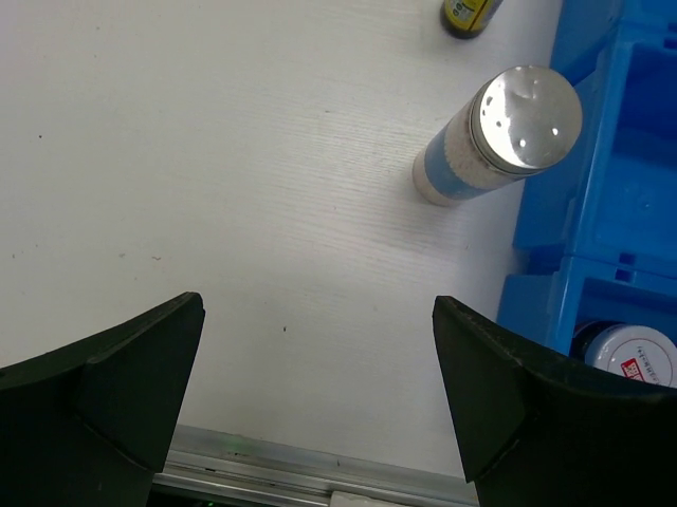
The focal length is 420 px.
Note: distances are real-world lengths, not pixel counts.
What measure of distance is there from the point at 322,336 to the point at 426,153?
0.175 meters

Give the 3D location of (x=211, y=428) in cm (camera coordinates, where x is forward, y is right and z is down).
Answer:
(35.9, -10.4, 14.9)

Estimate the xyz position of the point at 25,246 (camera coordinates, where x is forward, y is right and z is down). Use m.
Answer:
(0.357, -0.265, -0.009)

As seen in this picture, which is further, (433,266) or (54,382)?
(433,266)

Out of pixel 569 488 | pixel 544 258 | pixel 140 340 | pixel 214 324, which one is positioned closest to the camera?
pixel 569 488

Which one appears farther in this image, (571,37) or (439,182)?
(571,37)

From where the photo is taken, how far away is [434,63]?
36.9 centimetres

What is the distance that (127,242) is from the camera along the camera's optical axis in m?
0.359

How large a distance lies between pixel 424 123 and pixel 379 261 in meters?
0.130

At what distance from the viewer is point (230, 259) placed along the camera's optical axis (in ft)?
1.186

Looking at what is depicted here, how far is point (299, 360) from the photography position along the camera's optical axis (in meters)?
0.362

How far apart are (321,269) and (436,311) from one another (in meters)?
0.220

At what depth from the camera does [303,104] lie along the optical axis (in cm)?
36.5

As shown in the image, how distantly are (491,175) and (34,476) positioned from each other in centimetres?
24.1

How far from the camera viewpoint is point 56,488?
7.7cm

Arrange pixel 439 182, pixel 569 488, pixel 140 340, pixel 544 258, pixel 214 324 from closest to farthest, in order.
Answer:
pixel 569 488 → pixel 140 340 → pixel 439 182 → pixel 544 258 → pixel 214 324

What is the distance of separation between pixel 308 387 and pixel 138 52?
0.330 meters

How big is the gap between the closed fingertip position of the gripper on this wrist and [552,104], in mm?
172

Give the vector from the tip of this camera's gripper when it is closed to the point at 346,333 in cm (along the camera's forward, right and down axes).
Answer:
(21.4, 1.9, 4.9)

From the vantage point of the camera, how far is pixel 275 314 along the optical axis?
0.362 metres

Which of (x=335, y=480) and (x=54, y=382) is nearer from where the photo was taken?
(x=54, y=382)

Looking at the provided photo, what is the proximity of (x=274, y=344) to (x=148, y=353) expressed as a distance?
0.849ft

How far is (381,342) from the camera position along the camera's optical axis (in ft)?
1.195

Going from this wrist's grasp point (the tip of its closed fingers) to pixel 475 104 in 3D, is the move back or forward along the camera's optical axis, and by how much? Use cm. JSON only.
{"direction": "forward", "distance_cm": 7.6}

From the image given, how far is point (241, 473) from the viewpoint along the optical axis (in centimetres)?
36.4

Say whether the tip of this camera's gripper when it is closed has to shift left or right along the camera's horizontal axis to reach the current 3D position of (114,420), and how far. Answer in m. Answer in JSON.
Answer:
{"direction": "left", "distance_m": 0.043}

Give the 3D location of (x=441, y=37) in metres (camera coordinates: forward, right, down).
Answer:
(0.369, 0.100, -0.198)
